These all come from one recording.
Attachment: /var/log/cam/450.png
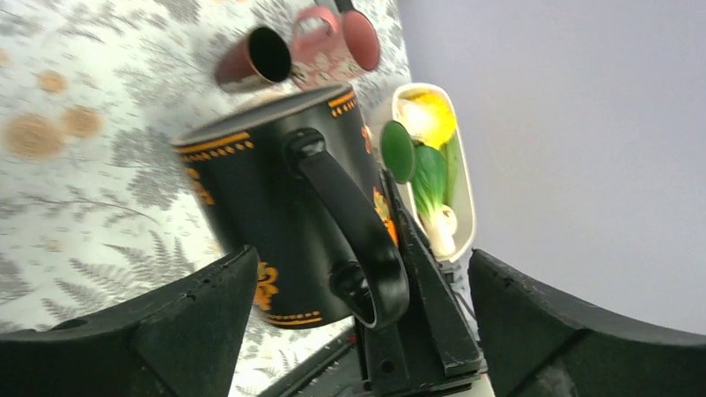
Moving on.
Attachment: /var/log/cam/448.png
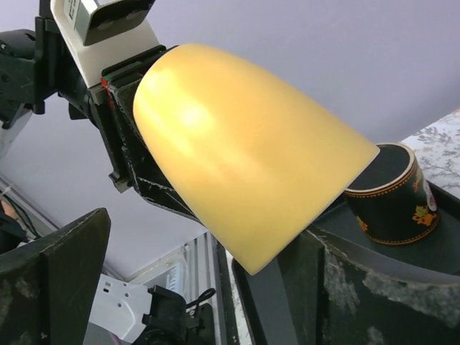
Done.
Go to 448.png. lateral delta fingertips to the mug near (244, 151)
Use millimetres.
19 mm right.
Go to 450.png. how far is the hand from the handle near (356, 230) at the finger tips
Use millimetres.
11 mm.
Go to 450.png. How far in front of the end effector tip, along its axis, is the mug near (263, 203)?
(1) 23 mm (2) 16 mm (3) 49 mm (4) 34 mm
(4) 34 mm
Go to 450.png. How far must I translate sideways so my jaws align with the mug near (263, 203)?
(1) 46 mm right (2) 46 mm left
(2) 46 mm left
